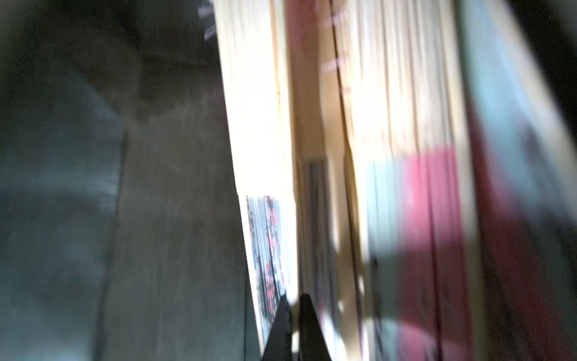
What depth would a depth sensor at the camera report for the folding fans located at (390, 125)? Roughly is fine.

Close to 80 mm.

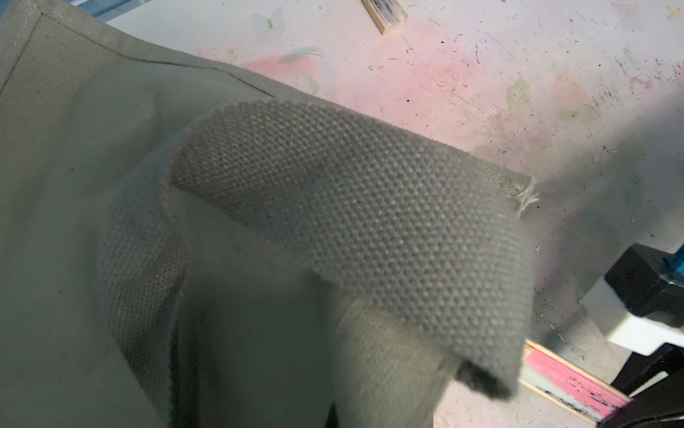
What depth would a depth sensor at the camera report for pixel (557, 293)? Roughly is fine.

Close to 356 mm.

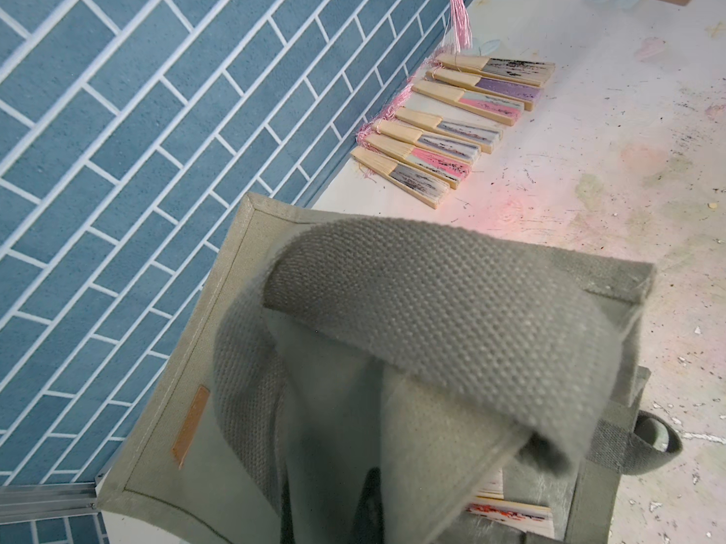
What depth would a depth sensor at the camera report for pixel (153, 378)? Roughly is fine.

Close to 572 mm.

